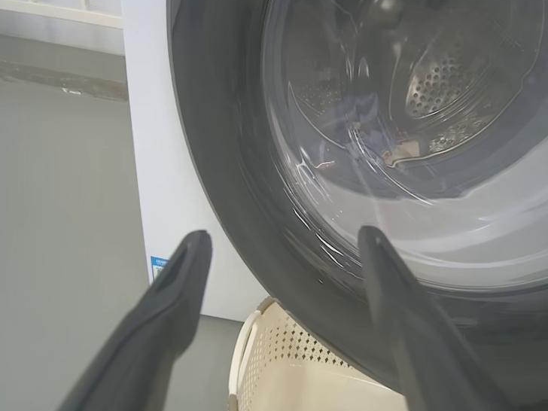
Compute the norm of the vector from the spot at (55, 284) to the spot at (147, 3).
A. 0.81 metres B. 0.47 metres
B.

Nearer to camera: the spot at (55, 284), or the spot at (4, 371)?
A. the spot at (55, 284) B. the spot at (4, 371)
B.

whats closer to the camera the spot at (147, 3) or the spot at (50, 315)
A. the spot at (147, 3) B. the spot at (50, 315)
A.

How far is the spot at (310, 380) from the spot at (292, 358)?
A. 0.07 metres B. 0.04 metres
B.

